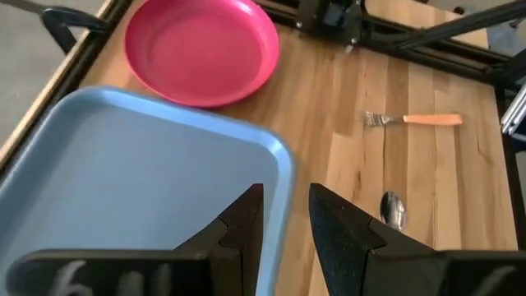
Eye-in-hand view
| gripper tip distance to the pink-red plate near x=201, y=43 | 44.0 cm. |
| jaw alignment to the spoon near x=391, y=205 | 17.6 cm to the right, then 15.5 cm down. |
| TCP advance needed to reach the spoon near x=391, y=205 | 24.4 cm. |
| the fork near x=375, y=119 camera depth | 47.0 cm. |
| fingertip-to-fork near x=375, y=119 lateral offset | 18.4 cm to the right. |
